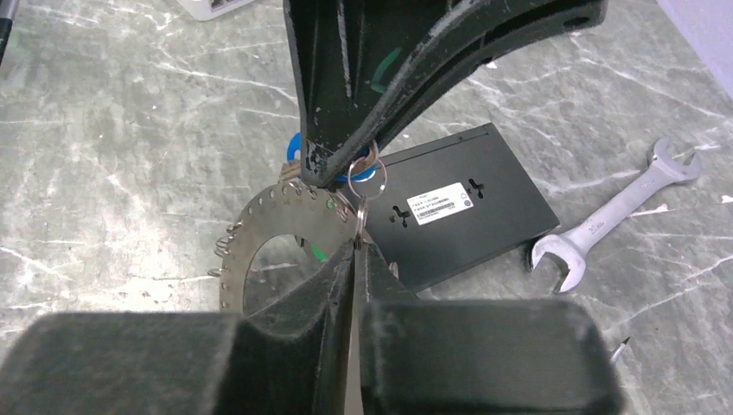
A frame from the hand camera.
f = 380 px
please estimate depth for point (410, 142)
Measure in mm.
324

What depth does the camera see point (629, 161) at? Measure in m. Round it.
0.35

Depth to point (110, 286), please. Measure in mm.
240

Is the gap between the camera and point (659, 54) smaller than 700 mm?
yes

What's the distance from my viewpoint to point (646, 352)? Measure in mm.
270

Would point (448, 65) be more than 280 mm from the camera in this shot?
no

